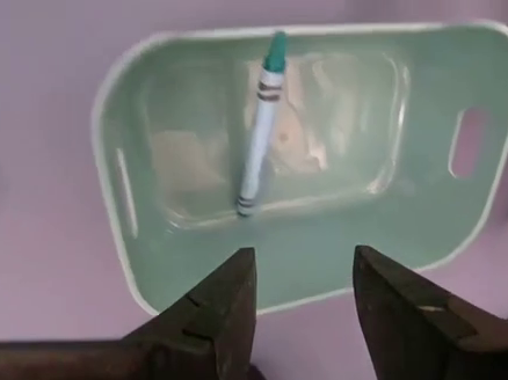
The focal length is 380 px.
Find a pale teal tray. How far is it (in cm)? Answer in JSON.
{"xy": [387, 80], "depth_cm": 18.7}
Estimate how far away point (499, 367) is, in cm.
4.9
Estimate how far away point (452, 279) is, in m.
0.28
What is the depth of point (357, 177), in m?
0.21
